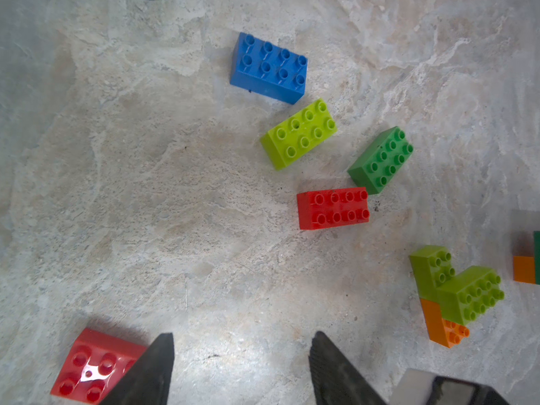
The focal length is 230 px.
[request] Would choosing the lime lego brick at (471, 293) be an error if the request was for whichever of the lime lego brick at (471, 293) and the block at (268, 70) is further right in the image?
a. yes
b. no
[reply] b.
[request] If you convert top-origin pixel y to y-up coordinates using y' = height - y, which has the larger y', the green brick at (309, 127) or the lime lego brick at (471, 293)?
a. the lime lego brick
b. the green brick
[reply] b.
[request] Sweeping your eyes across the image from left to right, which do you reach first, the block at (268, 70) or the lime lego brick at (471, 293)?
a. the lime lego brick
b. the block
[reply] b.
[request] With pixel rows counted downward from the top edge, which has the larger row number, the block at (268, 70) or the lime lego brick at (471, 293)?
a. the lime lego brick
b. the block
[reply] a.
